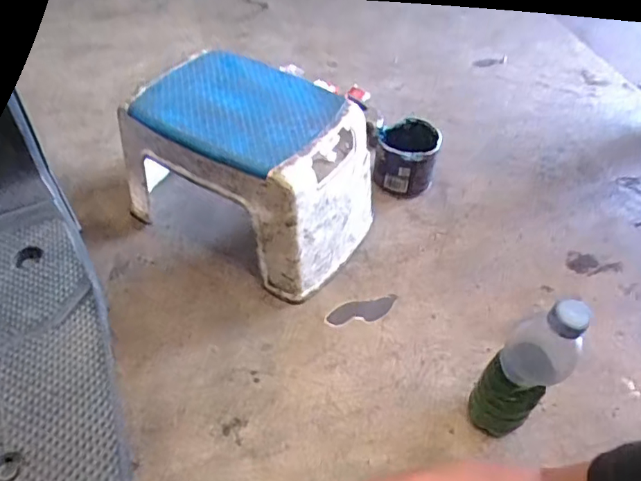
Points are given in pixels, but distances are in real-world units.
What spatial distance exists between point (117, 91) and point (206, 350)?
812mm

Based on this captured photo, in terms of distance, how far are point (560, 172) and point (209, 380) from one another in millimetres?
665

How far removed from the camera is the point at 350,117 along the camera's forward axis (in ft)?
2.366

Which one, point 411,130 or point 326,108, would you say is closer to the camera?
point 326,108

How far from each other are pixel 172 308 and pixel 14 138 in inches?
14.49

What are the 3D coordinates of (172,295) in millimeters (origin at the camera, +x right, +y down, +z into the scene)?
(-215, 80, 763)

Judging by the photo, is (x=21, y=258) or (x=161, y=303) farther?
(x=161, y=303)

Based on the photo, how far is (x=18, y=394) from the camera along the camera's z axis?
0.314 meters

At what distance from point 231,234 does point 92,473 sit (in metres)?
0.567

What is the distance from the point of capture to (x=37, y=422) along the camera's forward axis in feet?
0.979

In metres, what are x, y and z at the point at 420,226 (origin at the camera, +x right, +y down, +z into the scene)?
(0.161, -0.023, 0.841)

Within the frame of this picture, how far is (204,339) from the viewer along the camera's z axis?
71.1 centimetres

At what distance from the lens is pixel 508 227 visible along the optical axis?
83.7cm

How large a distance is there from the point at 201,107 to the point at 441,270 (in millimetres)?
421

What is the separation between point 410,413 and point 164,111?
1.662 ft

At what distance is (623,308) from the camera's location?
0.729 metres

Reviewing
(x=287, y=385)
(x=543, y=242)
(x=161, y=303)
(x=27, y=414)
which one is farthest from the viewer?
(x=543, y=242)

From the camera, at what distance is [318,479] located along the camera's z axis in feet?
1.900

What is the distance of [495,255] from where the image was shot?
0.803m

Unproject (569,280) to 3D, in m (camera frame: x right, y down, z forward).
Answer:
(0.364, 0.058, 0.764)

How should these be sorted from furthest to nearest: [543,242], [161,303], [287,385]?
[543,242] → [161,303] → [287,385]

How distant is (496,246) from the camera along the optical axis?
2.672 ft

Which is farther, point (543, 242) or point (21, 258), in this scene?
point (543, 242)
